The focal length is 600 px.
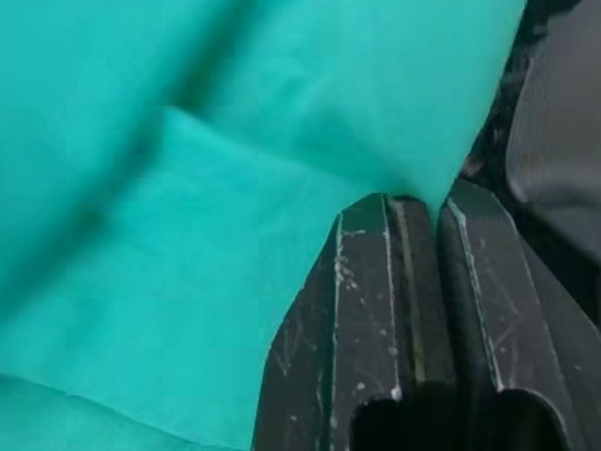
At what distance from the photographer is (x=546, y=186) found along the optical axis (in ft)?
0.776

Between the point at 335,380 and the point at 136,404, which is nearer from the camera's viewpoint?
the point at 335,380

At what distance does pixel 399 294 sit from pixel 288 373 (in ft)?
0.047

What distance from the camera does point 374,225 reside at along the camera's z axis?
0.074 meters

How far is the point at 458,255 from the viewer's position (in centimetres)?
6.8

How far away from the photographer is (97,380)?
118mm

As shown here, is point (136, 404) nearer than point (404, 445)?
No

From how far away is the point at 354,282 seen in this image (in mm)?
65

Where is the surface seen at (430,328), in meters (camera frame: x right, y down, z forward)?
(0.014, 0.011, 0.063)

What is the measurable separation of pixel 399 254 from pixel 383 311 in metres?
0.010

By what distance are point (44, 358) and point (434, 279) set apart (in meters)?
0.083

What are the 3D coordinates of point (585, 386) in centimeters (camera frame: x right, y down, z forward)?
(2.7, 1.5, 5.6)

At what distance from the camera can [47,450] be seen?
4.71 inches

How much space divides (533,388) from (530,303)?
0.011m

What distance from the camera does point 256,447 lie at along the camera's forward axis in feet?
0.193

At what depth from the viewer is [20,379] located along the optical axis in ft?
0.396

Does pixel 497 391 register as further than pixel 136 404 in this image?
No

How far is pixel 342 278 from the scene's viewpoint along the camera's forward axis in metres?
0.066

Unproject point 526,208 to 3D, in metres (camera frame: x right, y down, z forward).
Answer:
(0.098, -0.007, 0.251)

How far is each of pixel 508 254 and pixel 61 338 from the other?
3.45 inches
